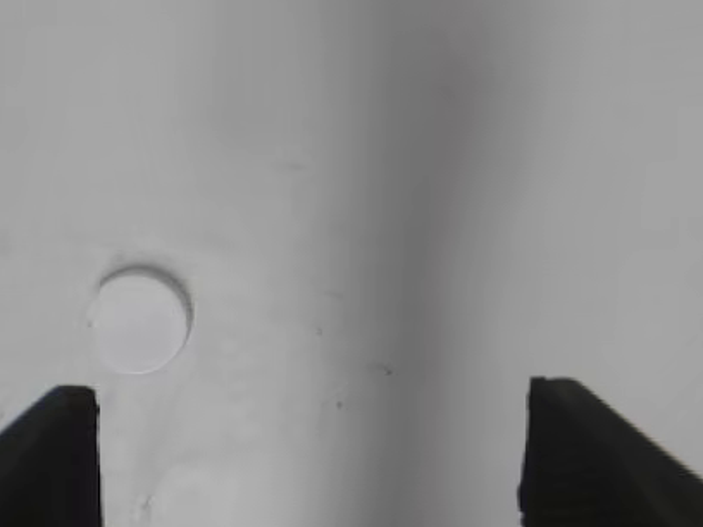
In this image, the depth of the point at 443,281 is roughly 13.1 in.
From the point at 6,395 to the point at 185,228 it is 3.8 in.
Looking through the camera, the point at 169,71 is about 12.4 in away.
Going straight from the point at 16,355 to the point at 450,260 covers 6.8 in.
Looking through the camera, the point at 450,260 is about 13.1 in away.
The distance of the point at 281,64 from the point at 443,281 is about 4.1 in.
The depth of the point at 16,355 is 12.8 in.
